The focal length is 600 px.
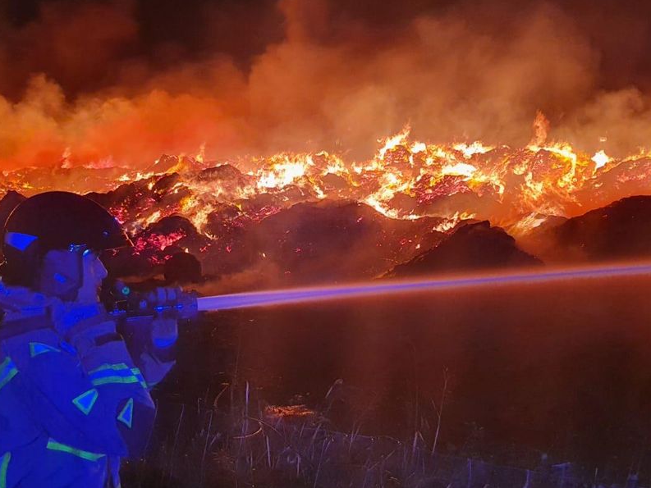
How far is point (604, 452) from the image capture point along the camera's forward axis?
25.1ft

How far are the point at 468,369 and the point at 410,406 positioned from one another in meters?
1.19

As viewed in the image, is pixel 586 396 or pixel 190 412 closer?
pixel 190 412

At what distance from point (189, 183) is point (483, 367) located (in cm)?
1067

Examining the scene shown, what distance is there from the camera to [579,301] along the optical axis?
31.0ft

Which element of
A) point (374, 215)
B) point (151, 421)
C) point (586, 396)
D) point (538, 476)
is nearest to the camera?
point (151, 421)

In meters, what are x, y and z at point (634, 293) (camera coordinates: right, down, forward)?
(4.63, 0.74, 9.13)

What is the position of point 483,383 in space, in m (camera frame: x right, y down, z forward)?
(2.32, 2.04, 8.90)

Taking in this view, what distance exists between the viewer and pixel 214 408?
653 cm

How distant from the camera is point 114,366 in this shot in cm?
223

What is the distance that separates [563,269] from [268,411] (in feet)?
21.3

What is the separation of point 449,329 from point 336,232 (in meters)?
4.92

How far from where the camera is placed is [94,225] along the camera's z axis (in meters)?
2.52

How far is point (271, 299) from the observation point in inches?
401

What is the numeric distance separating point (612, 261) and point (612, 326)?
2.02m

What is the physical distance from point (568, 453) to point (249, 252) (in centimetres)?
867

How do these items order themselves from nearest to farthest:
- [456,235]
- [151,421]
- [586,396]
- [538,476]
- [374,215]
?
[151,421] < [538,476] < [586,396] < [456,235] < [374,215]

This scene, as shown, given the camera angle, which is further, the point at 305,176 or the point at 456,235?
the point at 305,176

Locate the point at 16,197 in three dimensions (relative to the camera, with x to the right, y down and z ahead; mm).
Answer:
(-8538, -1294, 16549)

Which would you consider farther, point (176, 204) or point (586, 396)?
point (176, 204)

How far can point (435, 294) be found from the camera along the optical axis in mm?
10520

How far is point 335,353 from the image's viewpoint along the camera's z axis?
9945 mm

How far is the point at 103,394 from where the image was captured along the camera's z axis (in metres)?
2.19
